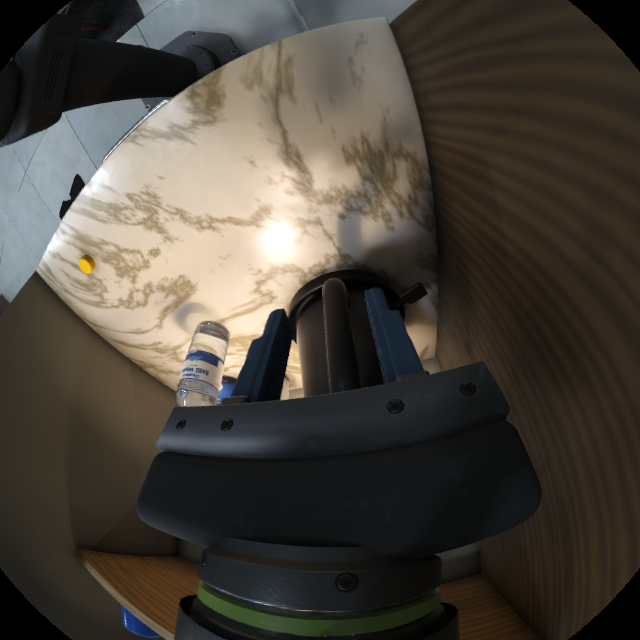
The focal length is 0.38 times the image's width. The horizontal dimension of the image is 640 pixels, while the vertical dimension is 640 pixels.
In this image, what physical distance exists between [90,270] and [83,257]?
25mm

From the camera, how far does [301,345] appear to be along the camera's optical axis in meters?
0.309

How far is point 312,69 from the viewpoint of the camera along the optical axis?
5.35 inches

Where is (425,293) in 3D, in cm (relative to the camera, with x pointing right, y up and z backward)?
(13.7, 3.4, -29.6)

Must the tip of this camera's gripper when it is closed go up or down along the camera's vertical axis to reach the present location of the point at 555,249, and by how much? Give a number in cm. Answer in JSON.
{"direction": "up", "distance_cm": 3.2}

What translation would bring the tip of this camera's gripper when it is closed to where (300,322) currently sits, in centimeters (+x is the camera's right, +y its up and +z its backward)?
(-3.1, -0.8, -17.3)

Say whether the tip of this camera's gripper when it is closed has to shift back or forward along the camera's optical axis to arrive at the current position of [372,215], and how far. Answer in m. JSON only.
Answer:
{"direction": "forward", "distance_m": 0.103}

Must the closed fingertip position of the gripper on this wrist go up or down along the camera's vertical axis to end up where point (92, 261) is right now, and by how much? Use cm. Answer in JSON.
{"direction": "up", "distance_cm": 8.7}

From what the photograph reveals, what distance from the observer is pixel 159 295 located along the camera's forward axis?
0.328 meters

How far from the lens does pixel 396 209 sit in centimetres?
25.1

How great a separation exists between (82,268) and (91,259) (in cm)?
2.6

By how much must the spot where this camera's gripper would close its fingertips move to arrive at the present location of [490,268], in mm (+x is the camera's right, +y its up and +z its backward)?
(138, 38, -12)

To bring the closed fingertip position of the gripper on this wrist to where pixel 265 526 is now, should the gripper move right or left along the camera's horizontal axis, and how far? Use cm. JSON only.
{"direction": "left", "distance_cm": 1.6}

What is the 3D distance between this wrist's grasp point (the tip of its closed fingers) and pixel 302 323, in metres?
0.168

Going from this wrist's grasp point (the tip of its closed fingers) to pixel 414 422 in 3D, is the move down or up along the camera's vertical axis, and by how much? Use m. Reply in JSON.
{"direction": "down", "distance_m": 0.030}

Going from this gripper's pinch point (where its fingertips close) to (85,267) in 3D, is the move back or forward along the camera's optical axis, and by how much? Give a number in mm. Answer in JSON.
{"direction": "forward", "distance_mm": 98}

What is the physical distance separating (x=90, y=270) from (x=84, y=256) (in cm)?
2.6

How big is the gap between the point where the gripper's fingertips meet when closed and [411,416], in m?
0.105

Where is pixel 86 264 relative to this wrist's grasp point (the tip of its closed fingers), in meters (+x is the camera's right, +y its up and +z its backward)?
(-0.368, 0.081, -0.094)

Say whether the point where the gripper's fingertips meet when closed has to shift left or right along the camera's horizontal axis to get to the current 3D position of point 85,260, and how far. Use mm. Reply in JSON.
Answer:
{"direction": "left", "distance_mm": 366}
